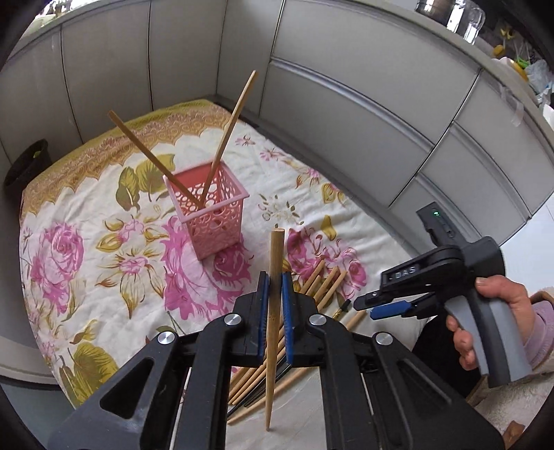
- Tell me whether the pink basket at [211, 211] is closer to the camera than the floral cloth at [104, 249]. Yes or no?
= yes
